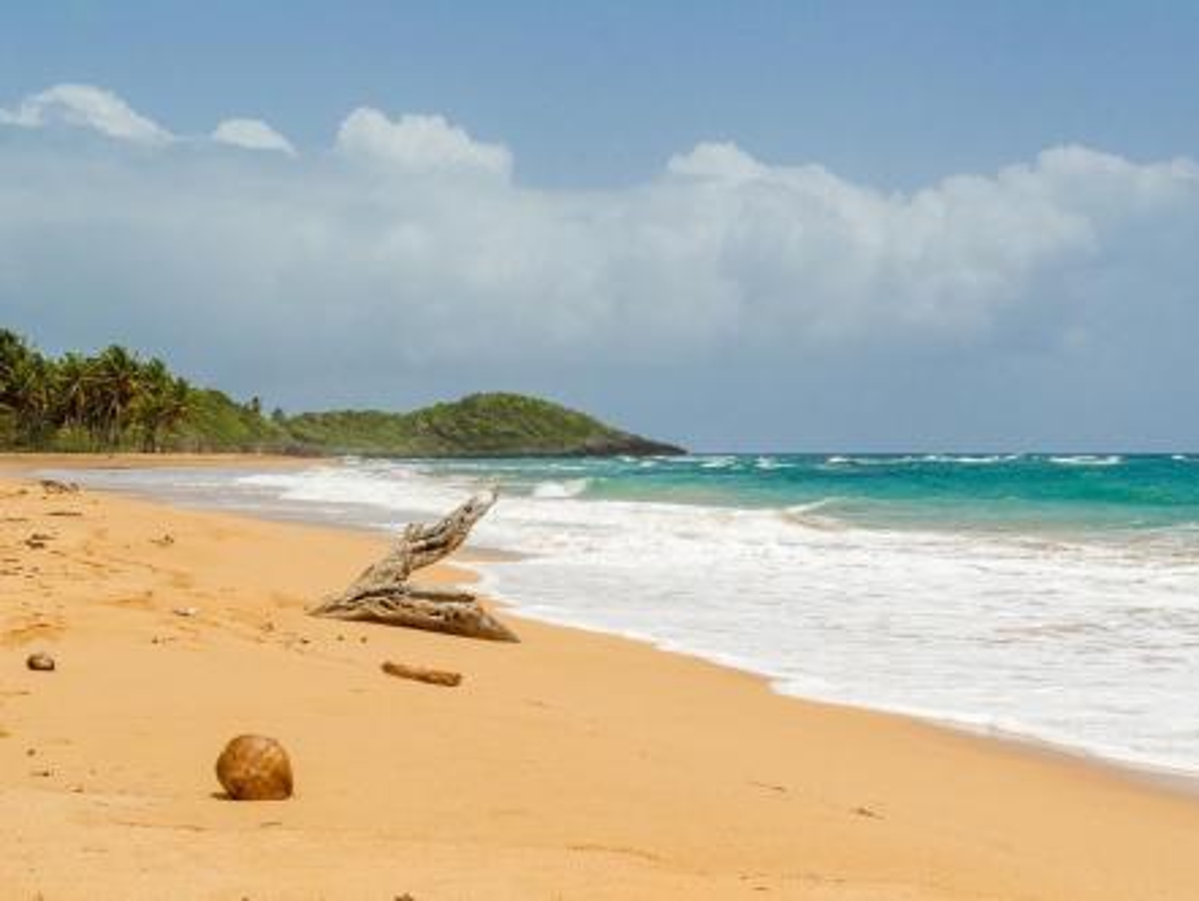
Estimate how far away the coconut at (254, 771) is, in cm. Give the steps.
Opposite edges: (214, 767), (292, 767)
Actual size ≈ 32.7 cm
Apparent size = 292 − 214 = 78 px
Focal length ≈ 1290 px
Depth = focal length × actual size ÷ apparent size = 1290 × 32.7 ÷ 78 = 540.8 cm
